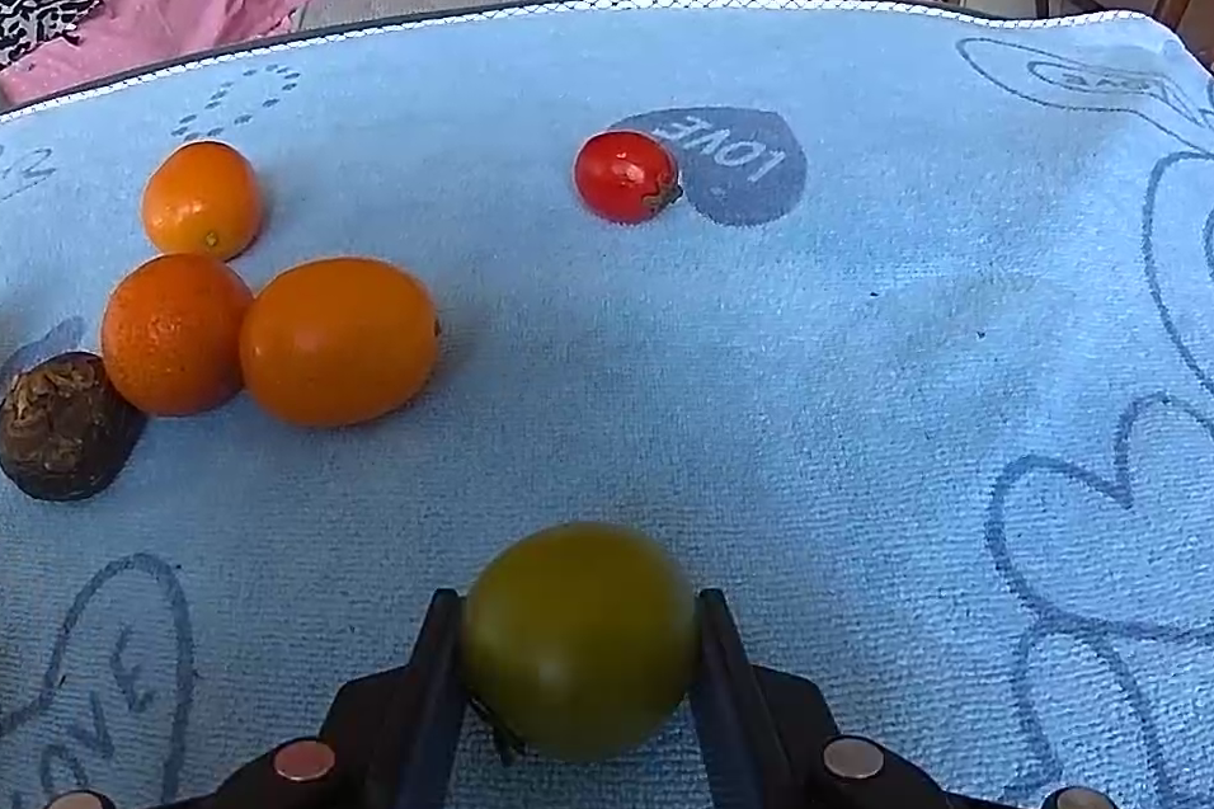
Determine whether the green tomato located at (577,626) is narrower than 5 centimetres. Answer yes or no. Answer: Yes
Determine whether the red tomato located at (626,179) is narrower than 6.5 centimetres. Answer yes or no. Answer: Yes
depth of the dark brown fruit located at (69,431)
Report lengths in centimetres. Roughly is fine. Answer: 15 centimetres
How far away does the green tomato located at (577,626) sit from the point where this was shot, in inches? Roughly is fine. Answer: 4 inches
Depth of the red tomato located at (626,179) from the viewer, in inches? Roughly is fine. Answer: 8 inches
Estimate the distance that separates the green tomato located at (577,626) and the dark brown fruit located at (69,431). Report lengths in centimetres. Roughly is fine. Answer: 13 centimetres
